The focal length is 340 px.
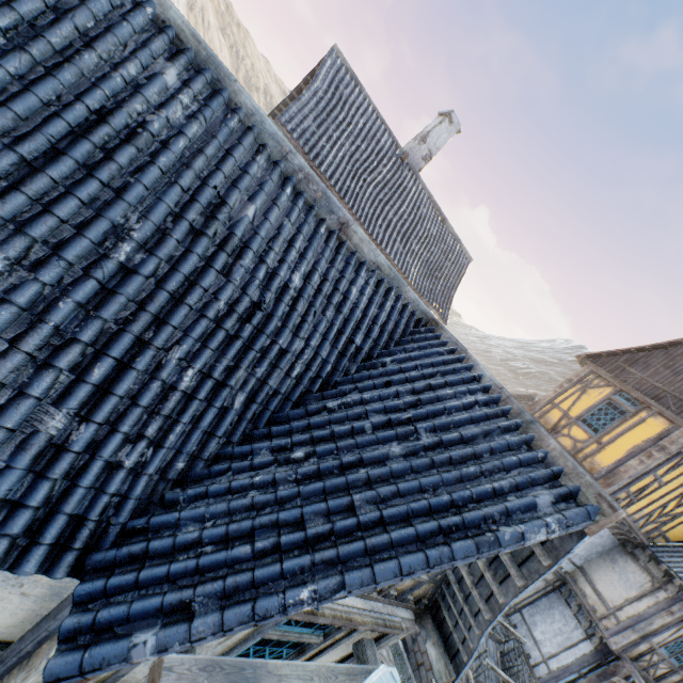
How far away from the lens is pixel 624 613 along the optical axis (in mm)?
11266

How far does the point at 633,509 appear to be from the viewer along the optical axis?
35.4ft

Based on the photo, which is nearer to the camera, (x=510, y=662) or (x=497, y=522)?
(x=497, y=522)

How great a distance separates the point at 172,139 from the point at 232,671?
15.1 ft

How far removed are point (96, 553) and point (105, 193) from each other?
2.64m

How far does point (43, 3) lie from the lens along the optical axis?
2322 millimetres

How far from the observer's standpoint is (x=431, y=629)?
4926 millimetres

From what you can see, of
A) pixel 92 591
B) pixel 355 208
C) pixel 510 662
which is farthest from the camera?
pixel 510 662

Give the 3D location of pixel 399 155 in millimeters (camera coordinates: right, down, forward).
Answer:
(2201, -7046, 12922)

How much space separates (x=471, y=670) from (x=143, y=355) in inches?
547

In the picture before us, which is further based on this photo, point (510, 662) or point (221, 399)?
point (510, 662)

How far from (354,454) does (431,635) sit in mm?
3747

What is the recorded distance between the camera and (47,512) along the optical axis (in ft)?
7.57

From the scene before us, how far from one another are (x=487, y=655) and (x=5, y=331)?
45.8 ft

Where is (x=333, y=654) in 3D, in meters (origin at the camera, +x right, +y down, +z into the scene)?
(-0.11, 4.24, 4.62)

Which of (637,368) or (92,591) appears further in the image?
(637,368)

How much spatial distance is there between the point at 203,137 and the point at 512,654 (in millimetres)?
18403

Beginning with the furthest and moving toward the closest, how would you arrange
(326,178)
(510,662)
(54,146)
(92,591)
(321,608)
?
(510,662) > (326,178) > (321,608) > (54,146) > (92,591)

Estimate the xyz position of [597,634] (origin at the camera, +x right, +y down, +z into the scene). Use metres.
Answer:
(8.55, 9.80, 11.43)

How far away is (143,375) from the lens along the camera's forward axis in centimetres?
279

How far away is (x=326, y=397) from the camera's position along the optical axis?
3.84 m

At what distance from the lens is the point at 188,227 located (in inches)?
116

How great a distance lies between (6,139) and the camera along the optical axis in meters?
2.28
